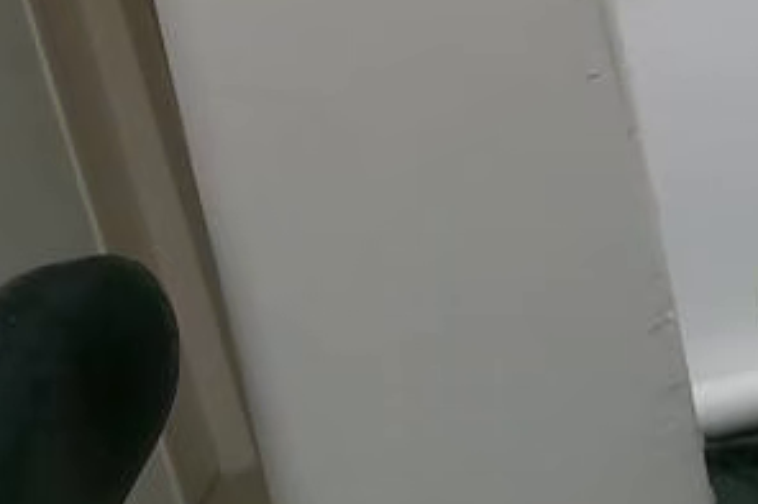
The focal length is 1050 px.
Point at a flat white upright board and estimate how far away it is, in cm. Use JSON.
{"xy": [385, 139], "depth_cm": 11.1}
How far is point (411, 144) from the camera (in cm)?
11.1
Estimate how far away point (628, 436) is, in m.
0.110
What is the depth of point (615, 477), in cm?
11.1
